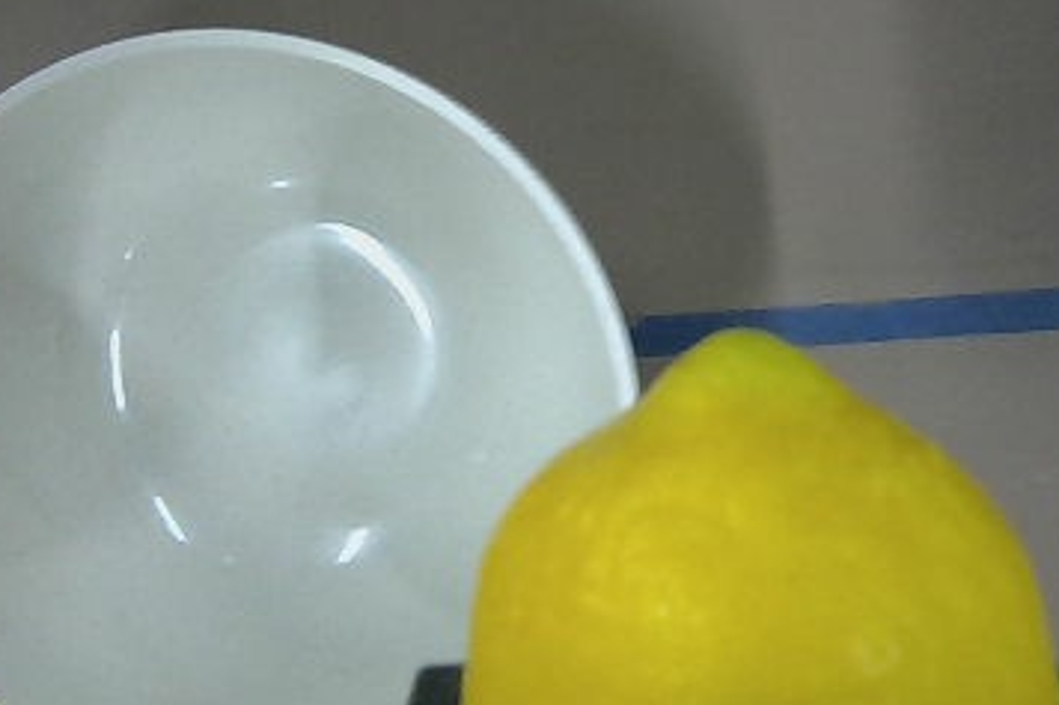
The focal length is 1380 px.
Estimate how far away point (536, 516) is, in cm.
14.0
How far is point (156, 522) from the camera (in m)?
0.32
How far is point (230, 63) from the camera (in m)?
0.27
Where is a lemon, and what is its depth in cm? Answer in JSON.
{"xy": [765, 703], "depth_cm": 12.0}
